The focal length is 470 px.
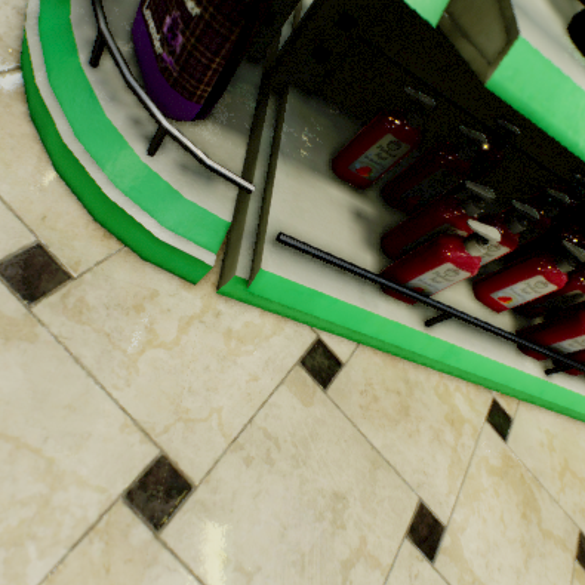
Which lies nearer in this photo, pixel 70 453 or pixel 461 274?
pixel 70 453

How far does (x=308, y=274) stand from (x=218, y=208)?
23 centimetres

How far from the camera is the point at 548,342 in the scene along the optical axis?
1235 millimetres

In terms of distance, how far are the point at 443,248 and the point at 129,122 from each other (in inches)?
26.2

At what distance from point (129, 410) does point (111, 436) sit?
49 mm

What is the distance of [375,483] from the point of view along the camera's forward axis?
1.08 metres

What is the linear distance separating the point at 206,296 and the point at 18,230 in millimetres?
369

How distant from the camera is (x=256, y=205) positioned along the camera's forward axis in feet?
3.47

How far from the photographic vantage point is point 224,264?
41.5 inches

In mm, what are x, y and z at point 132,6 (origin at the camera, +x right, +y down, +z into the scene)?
(-349, -629, 1010)

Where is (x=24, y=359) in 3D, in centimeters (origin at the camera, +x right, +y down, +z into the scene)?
(-44, 11, 80)

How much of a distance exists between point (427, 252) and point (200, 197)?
48 centimetres

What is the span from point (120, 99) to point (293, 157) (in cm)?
39

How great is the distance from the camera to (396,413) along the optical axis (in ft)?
3.88

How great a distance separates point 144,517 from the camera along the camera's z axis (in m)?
0.82

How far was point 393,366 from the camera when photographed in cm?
124

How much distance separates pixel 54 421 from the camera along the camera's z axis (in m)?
0.80

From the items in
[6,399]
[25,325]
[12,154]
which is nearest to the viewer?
[6,399]

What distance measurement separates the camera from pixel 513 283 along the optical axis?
119 centimetres

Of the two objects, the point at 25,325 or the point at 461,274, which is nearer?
the point at 25,325

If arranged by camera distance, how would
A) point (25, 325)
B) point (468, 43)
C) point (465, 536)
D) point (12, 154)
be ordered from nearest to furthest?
1. point (468, 43)
2. point (25, 325)
3. point (12, 154)
4. point (465, 536)

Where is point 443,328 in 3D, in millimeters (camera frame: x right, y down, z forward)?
(375, 83, 1166)

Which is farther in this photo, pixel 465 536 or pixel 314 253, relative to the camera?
pixel 465 536
